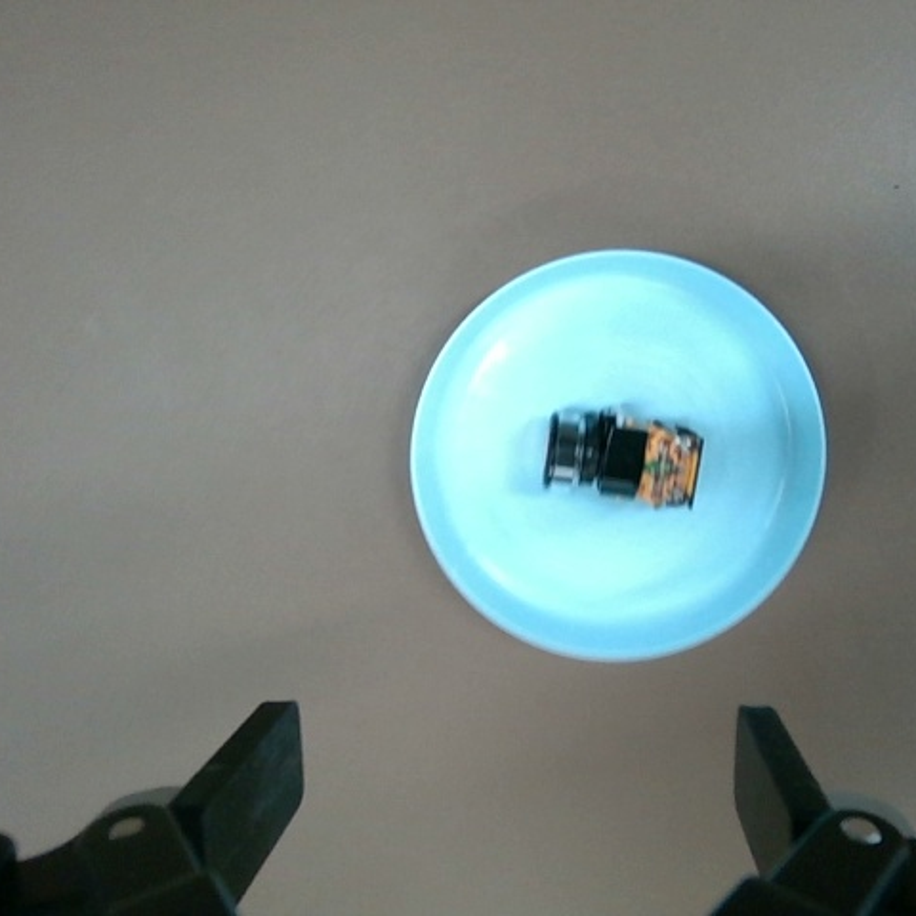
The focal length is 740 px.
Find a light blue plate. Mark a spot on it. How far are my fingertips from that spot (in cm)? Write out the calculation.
Where the fingertips would meet: pixel (518, 745), depth ≈ 16.4 cm
Light blue plate: pixel (586, 573), depth ≈ 35.5 cm
Ahead = object depth − fingertip depth = 35.5 − 16.4 = 19.1 cm
Right of the fingertips ≈ 2.1 cm
Down from the fingertips ≈ -1.1 cm
Total distance = √(ahead² + right² + down²) = √(19.1² + 2.1² + (-1.1)²) = 19.2 cm
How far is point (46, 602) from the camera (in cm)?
35.8
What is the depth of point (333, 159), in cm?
32.2
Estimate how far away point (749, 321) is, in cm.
32.3
